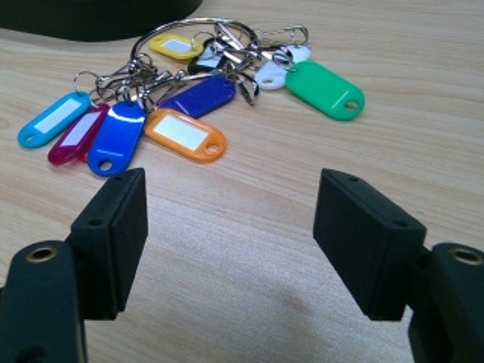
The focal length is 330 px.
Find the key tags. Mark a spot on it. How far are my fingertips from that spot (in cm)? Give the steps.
Where the fingertips would meet: at (231, 200), depth ~ 11.2 cm
Key tags: at (188, 97), depth ~ 18.7 cm
Forward = object depth - fingertip depth = 18.7 - 11.2 = 7.5 cm
Right of the fingertips ~ -1.8 cm
Down from the fingertips ~ -5.4 cm
Distance = sqrt(forward**2 + right**2 + down**2) = sqrt(7.5**2 + (-1.8)**2 + (-5.4)**2) = 9.4 cm
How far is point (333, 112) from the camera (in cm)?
17.5
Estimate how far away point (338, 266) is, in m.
0.089
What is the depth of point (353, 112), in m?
0.173
